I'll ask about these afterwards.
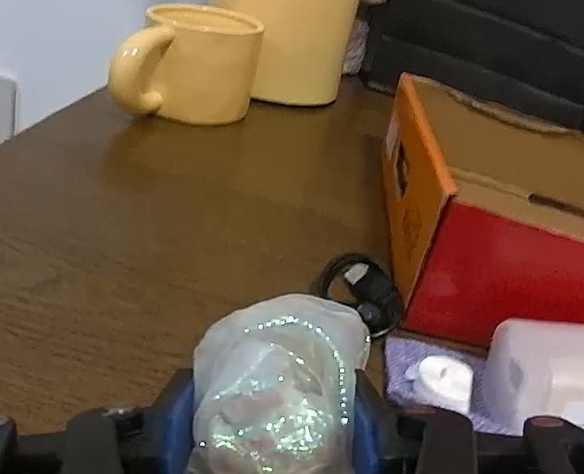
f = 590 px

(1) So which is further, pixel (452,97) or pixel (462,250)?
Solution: pixel (452,97)
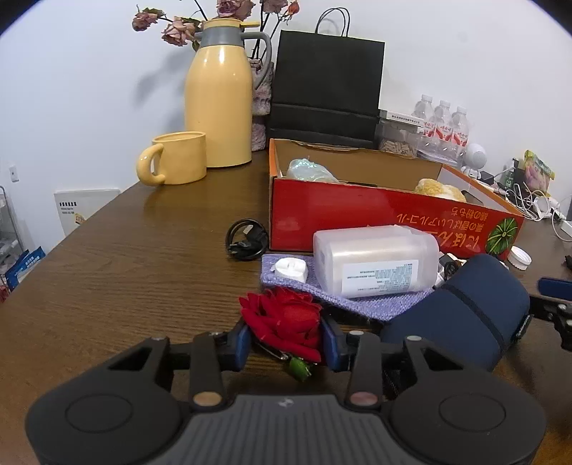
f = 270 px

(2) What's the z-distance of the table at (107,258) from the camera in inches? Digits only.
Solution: 8.9
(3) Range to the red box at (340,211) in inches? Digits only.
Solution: 9.0
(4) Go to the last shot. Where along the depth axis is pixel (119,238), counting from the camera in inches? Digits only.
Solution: 10.1
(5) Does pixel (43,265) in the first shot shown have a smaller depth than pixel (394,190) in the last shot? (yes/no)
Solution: no
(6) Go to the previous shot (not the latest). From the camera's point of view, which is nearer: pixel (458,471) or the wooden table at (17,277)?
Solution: pixel (458,471)
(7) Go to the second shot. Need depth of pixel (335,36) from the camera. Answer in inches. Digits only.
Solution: 17.9
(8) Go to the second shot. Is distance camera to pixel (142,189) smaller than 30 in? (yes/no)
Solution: yes
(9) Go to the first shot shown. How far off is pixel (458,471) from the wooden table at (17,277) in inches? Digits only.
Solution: 8.7
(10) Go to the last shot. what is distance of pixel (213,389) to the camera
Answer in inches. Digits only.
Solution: 2.6
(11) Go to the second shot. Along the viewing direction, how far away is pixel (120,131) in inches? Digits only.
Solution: 27.1
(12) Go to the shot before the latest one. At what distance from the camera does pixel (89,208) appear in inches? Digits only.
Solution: 12.1
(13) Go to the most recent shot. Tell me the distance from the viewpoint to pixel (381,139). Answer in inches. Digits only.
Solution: 22.8
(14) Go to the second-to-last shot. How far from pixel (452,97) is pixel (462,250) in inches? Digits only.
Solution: 8.9
